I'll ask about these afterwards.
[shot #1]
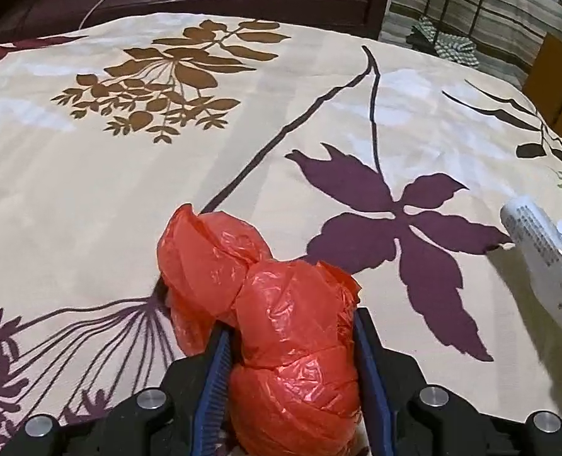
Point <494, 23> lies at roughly 1.663 m from the camera.
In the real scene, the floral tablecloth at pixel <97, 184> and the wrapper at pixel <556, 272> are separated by 0.224 m, point to point.
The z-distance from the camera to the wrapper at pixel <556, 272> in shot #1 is 0.138 m.
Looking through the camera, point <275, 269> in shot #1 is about 0.110 m away.
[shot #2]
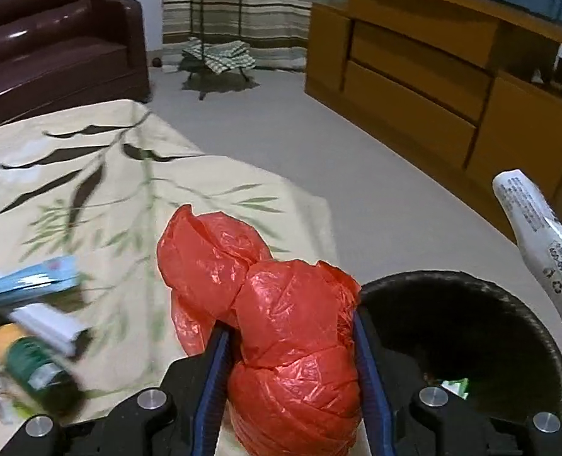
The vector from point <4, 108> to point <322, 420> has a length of 1.713 m.
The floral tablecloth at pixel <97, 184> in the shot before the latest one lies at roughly 0.182 m from the camera.
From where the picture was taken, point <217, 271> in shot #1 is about 0.113 m away.
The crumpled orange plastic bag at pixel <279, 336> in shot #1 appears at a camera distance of 0.096 m.
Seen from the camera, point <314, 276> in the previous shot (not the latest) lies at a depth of 0.111 m.
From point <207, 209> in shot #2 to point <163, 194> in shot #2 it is 0.037 m.
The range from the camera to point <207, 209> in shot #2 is 0.252 m.
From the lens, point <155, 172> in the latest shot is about 0.292 m away.
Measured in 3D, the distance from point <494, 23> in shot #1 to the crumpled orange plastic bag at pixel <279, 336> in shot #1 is 2.266 m.
